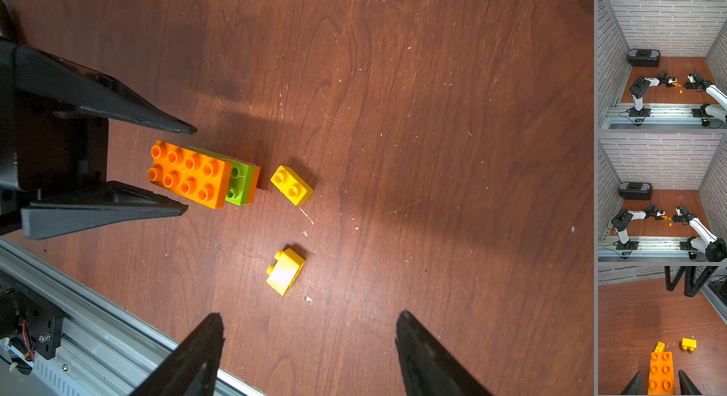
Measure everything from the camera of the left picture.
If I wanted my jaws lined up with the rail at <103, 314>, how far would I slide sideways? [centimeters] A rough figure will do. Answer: About 28 centimeters to the left, I think.
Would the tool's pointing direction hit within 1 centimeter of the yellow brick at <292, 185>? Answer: No
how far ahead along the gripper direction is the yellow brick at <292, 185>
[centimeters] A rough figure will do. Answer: 11 centimeters in the pointing direction.
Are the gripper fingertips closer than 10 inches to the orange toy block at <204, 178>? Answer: Yes
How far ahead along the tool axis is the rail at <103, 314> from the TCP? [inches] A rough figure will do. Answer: Close to 6 inches.
